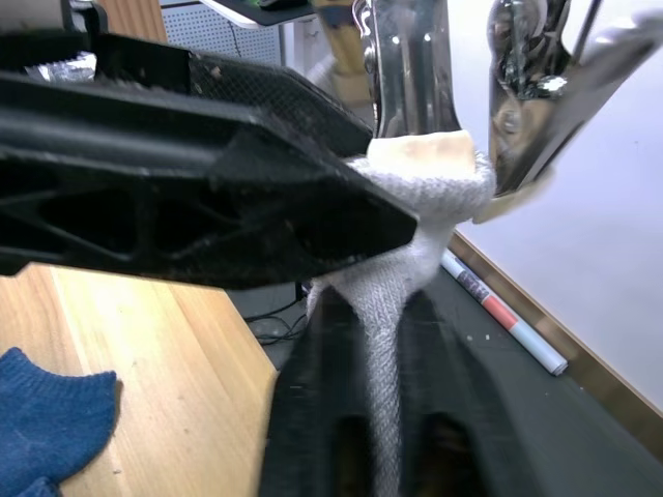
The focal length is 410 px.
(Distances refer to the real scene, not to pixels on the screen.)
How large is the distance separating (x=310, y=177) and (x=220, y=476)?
0.22m

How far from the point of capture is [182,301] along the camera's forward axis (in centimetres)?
30.0

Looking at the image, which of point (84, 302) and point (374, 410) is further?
point (84, 302)

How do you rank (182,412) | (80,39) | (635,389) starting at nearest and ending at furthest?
1. (80,39)
2. (182,412)
3. (635,389)

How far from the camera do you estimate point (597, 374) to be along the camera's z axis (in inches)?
35.60

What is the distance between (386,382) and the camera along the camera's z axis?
2.50 inches

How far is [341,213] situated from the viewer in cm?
6.7

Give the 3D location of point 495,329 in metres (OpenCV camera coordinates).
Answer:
(0.419, 0.219, 1.041)

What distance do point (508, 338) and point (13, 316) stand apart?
1.02 metres

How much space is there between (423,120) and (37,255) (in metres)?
0.07

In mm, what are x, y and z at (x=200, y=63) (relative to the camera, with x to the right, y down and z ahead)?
(-32, -43, 96)

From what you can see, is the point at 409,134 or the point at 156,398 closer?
the point at 409,134

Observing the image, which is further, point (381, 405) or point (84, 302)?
point (84, 302)

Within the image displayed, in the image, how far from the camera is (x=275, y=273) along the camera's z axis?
0.07 m

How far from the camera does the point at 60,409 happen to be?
23.4cm

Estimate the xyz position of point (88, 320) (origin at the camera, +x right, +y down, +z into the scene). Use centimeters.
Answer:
(-17.5, 5.4, 28.6)

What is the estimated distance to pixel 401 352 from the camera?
6.6 centimetres

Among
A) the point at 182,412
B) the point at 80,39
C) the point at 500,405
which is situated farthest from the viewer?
the point at 182,412

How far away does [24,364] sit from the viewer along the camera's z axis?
247 mm

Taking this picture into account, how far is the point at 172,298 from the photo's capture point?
30.1 cm

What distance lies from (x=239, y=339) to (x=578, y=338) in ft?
3.09

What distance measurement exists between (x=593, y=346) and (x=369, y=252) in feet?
3.49

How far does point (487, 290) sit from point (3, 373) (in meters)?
1.03
